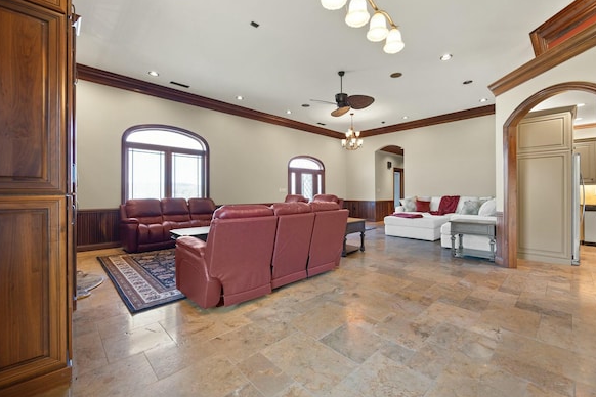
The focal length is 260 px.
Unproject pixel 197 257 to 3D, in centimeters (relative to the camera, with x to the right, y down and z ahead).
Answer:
(-96, 56, 256)

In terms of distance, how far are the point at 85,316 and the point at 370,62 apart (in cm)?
498

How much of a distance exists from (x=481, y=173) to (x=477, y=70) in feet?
10.8

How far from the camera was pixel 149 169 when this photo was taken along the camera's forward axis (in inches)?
229

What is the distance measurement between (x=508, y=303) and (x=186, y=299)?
3.38 m

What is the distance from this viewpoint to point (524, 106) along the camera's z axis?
3.58 meters

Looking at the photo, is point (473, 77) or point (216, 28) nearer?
point (216, 28)

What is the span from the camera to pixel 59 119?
156 cm

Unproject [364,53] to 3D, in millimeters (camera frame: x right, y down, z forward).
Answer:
(1043, -2279, 4009)

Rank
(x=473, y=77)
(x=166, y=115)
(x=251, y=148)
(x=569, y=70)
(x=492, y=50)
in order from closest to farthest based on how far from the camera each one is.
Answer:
1. (x=569, y=70)
2. (x=492, y=50)
3. (x=473, y=77)
4. (x=166, y=115)
5. (x=251, y=148)

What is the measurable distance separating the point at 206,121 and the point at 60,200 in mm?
5284

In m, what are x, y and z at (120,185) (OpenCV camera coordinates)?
(-3.56, -0.27, 5.38)

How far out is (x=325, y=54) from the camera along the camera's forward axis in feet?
13.4

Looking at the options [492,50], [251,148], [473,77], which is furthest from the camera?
[251,148]

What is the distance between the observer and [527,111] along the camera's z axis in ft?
12.0

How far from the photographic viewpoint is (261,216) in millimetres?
2572

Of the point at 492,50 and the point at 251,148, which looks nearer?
the point at 492,50

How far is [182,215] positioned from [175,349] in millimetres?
4199

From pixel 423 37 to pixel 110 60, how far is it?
5077 millimetres

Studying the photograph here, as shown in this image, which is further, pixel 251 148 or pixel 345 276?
pixel 251 148

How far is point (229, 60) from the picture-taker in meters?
4.36

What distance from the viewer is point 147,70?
15.9ft

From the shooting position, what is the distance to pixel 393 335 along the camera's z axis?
2128 mm
